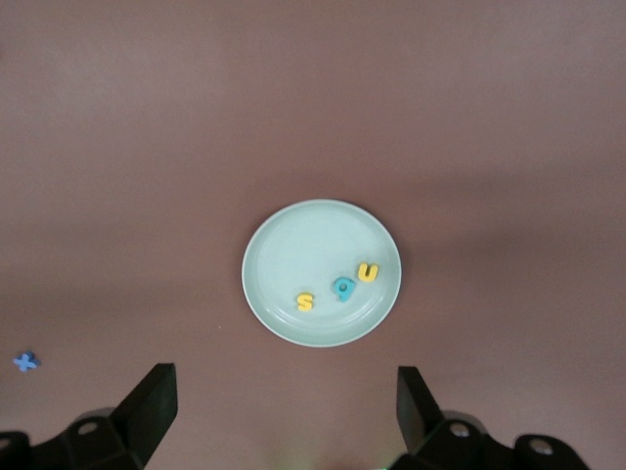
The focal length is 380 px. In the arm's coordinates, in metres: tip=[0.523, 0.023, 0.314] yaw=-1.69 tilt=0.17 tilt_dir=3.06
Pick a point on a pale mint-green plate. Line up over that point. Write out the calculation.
Pale mint-green plate: at (314, 244)
Spot straight below the gripper: (302, 213)
Offset right in the picture ≈ 0.015 m
Offset up in the picture ≈ -0.042 m
Picture right, in the arm's axes = (cos(yaw), sin(yaw)) = (cos(-1.69), sin(-1.69)) = (-0.119, -0.993)
Picture up, in the arm's axes = (-sin(yaw), cos(yaw)) = (0.993, -0.119)
Move = offset right × picture right + offset up × picture up = 0.015 × (-0.119, -0.993) + (-0.042) × (0.993, -0.119) = (-0.043, -0.010) m
New position = tip + move = (0.523, 0.023) + (-0.043, -0.010) = (0.480, 0.013) m
Distance to move = √((-0.043)² + (-0.010)²) = 0.044 m
Already lined up (within 0.02 m)? 0.044 ≥ 0.02, so no
